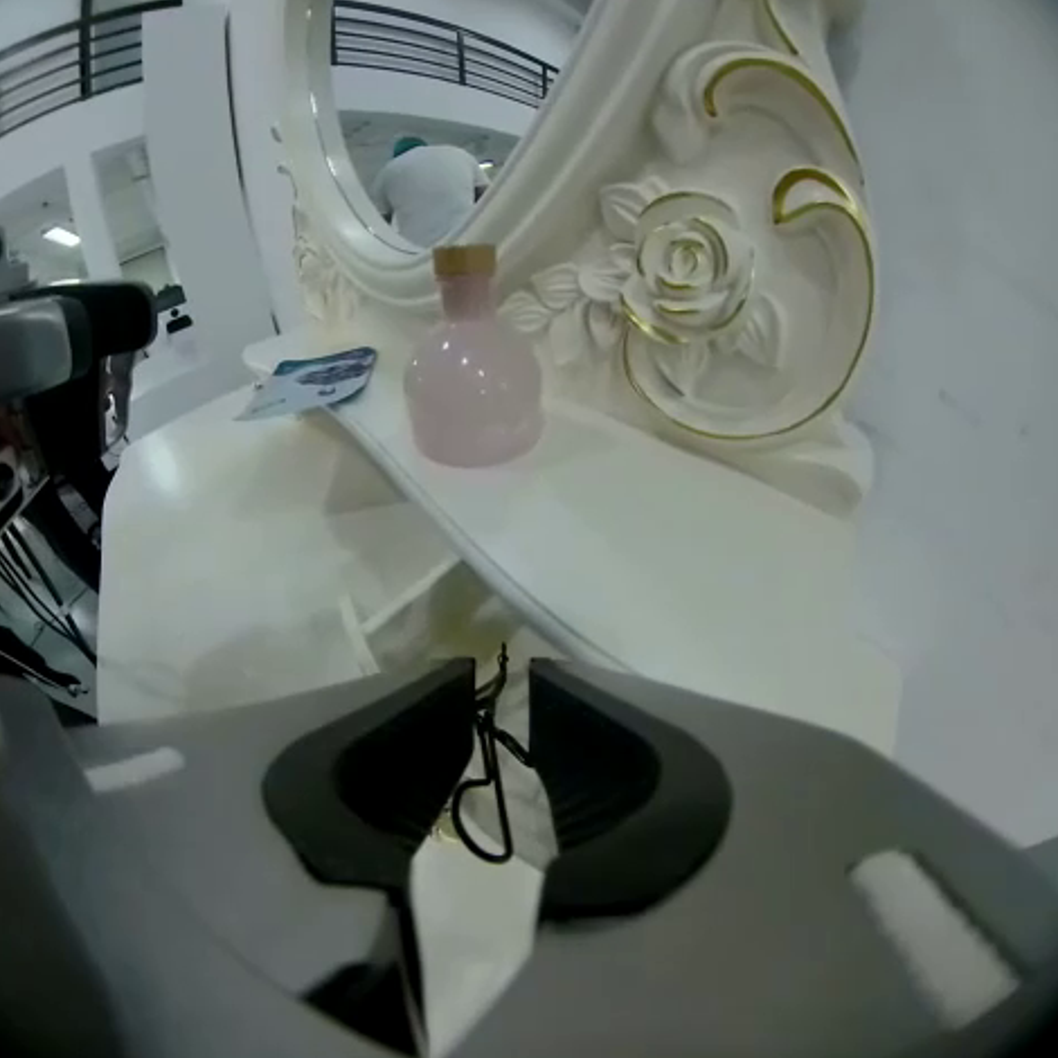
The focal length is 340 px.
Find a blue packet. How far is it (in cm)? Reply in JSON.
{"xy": [305, 381], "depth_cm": 28.2}
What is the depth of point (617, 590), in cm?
12.3
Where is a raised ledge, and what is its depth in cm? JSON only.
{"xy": [685, 545], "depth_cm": 13.7}
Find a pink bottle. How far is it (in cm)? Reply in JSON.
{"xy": [473, 381], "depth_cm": 16.0}
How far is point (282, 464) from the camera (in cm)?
35.0
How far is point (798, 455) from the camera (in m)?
0.136
